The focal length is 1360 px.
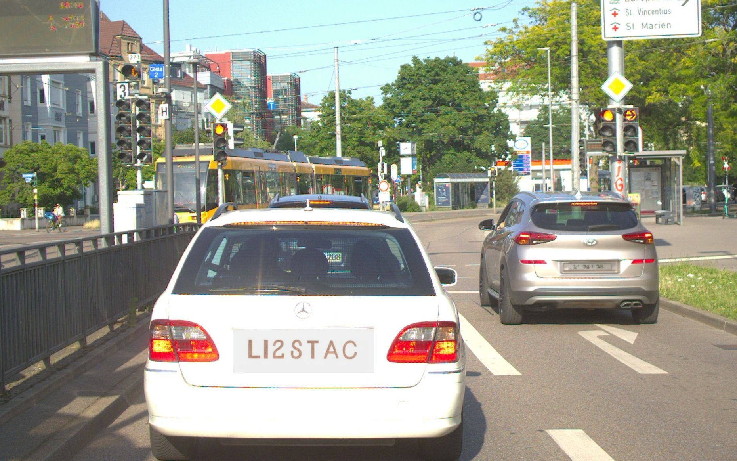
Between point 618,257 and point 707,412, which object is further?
point 618,257

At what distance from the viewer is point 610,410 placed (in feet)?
33.0

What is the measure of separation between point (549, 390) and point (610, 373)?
130 centimetres

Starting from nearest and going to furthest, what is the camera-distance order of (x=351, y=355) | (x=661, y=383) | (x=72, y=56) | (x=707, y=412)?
(x=351, y=355) → (x=707, y=412) → (x=661, y=383) → (x=72, y=56)

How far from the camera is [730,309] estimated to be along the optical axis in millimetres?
17199

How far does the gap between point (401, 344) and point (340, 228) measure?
0.76m

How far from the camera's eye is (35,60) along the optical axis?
13.8 metres

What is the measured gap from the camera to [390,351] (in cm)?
683

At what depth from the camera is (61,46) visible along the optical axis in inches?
544

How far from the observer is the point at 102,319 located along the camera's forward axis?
12.2 m

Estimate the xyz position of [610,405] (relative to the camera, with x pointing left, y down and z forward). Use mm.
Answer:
(-1825, 1311, 10242)

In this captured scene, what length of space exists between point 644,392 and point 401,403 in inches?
185

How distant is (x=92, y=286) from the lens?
11810 millimetres

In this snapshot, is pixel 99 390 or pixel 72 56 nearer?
pixel 99 390

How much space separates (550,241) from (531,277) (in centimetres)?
47

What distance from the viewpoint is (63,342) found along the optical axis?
34.9ft

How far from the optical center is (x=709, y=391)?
1089 centimetres

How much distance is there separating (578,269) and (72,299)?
22.9 feet

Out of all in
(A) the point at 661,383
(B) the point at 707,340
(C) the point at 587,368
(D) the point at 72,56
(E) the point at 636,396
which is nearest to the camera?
(E) the point at 636,396

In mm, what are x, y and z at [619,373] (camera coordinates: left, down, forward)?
(-2252, 1276, 12179)

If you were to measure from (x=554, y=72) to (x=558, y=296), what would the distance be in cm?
5965

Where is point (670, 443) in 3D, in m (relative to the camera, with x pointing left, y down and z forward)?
(-1.93, 1.35, 8.69)

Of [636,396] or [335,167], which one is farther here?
[335,167]
